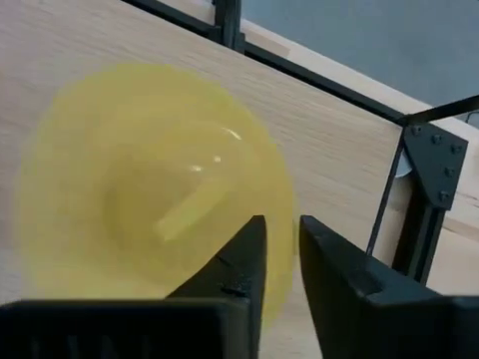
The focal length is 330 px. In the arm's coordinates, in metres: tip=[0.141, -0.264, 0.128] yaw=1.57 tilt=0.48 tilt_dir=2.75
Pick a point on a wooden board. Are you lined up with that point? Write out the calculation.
Wooden board: pixel (26, 45)
Spot straight below the gripper: (249, 226)
Offset right in the image ≈ -0.125 m
Offset up in the image ≈ 0.100 m
Image right, in the arm's axes = (cos(yaw), sin(yaw)) = (cos(1.57), sin(1.57)) = (0.001, 1.000)
Image up, in the arm's axes = (-sin(yaw), cos(yaw)) = (-1.000, 0.001)
Move = offset right · image right + offset up · image up = -0.125 · (0.001, 1.000) + 0.100 · (-1.000, 0.001) = (-0.100, -0.125) m
Goal = tip + move = (0.141, -0.264) + (-0.100, -0.125) = (0.041, -0.389) m
Length of the move = √((-0.100)² + (-0.125)²) = 0.160 m
Lined up (within 0.02 m)? 0.160 ≥ 0.02, so no
